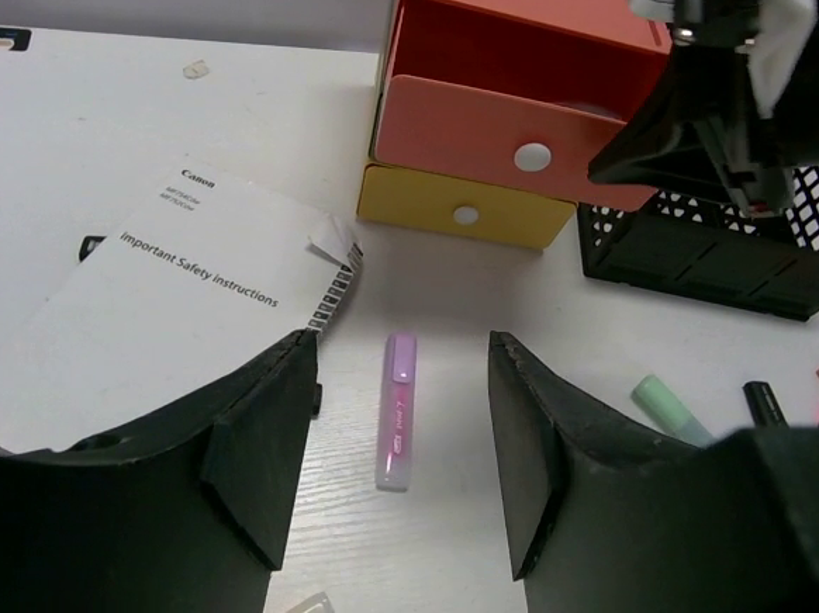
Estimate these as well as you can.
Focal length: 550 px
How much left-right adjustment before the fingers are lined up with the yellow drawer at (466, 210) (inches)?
Right by 1.7 in.

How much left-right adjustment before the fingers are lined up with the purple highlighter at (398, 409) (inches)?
Left by 0.4 in.

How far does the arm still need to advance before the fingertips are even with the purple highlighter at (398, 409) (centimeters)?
10.1 cm.

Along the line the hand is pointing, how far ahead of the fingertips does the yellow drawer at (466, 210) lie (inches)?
10.7 in.

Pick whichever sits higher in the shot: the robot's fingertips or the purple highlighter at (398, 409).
The robot's fingertips.

